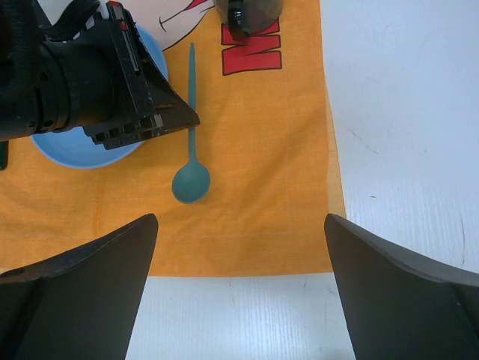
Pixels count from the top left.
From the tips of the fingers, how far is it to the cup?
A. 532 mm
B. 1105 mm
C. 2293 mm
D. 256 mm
D. 256 mm
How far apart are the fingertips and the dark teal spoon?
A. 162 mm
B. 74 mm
A. 162 mm
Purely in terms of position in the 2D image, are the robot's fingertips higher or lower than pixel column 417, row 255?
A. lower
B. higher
B. higher
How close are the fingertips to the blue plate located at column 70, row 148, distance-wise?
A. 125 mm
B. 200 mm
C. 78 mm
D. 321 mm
D. 321 mm
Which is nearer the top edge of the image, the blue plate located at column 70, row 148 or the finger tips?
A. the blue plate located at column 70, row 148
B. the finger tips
A. the blue plate located at column 70, row 148
